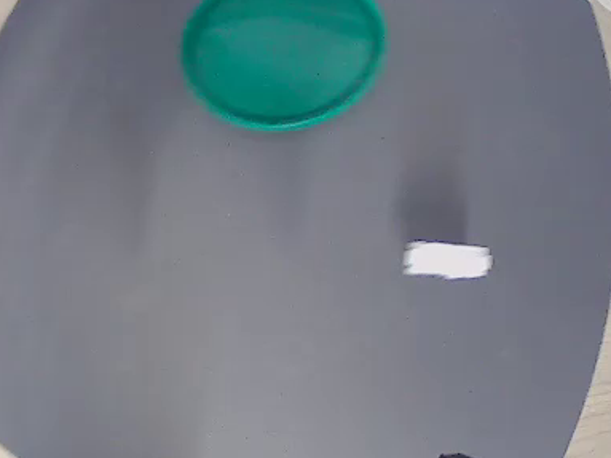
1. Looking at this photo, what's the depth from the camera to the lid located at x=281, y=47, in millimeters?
173
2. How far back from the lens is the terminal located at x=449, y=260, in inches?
5.9
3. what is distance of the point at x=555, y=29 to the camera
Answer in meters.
0.185
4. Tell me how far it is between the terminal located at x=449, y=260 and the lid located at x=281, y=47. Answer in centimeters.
10.8
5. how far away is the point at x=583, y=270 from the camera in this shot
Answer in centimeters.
17.4
